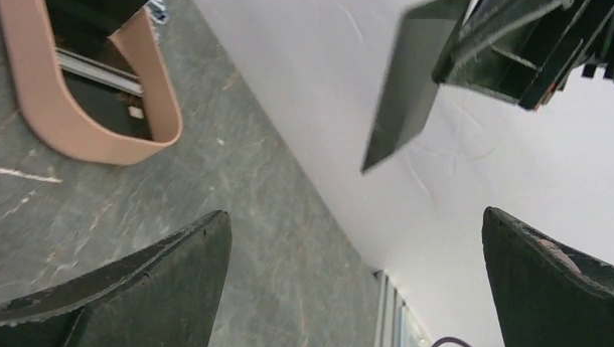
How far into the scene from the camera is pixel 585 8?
0.752 ft

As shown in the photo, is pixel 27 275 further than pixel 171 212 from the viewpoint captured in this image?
No

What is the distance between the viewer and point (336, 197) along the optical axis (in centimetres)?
67.3

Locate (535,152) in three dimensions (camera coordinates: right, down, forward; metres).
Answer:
(0.333, -0.031, 0.596)

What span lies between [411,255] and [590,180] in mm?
298

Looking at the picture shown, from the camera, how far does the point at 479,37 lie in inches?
8.03

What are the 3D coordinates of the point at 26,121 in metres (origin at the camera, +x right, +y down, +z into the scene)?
(-0.177, -0.034, 0.299)

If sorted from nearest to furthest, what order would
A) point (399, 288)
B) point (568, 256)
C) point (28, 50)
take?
point (568, 256) → point (28, 50) → point (399, 288)

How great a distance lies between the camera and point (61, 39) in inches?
13.07

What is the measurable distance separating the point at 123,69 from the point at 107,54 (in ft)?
0.055

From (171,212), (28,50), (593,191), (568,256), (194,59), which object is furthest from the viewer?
(593,191)

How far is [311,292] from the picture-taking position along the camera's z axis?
50.1cm

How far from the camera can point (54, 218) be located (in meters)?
0.285

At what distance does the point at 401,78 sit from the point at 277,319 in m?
0.315

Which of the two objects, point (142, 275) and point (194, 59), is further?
point (194, 59)

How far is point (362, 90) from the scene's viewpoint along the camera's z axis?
2.025 ft

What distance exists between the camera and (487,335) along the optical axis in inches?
29.24

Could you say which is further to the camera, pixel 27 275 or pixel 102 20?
pixel 102 20

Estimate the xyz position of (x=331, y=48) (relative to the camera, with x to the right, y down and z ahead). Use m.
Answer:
(0.036, -0.174, 0.605)

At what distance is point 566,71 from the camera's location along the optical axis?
0.800 feet

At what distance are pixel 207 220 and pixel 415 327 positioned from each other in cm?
68.4

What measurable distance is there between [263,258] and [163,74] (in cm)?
19.9

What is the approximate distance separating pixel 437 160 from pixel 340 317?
0.268 m
